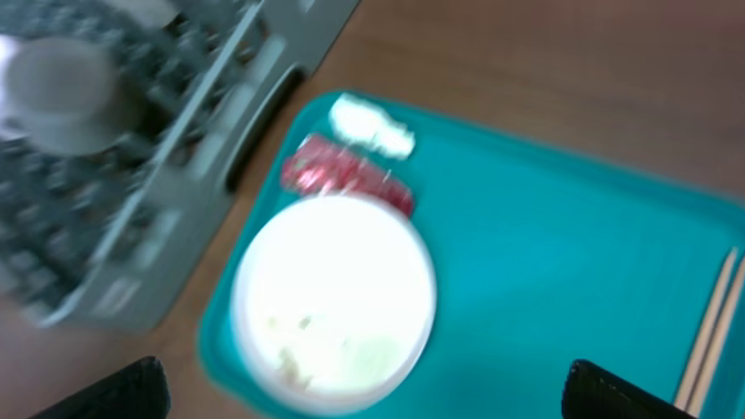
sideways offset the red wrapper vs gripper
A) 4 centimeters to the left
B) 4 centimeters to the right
A

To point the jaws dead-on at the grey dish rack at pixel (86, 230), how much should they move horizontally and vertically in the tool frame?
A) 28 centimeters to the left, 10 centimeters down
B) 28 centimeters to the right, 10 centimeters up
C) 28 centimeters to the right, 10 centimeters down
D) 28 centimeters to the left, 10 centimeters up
A

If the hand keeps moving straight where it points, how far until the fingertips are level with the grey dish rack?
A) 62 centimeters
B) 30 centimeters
B

